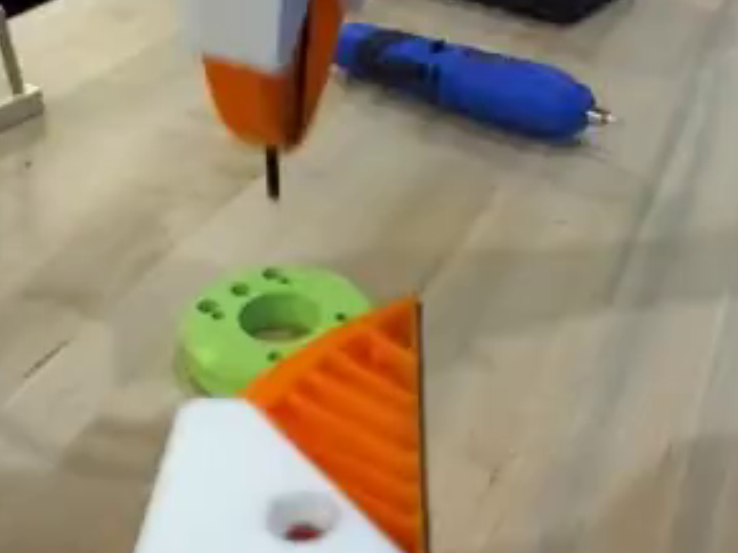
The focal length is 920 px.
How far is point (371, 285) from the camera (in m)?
0.480
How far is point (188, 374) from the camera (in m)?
0.418
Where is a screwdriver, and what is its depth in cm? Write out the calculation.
Position in the image: (516, 95)
Edge pixels: (467, 115), (483, 51)
Size in the image = √((483 − 467)² + (115 − 51)²) = 66 px
Real size ≈ 4.4 cm
Distance = focal length × real size / size in the image = 920 × 4.4 / 66 = 61.3 cm
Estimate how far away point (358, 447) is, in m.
0.158
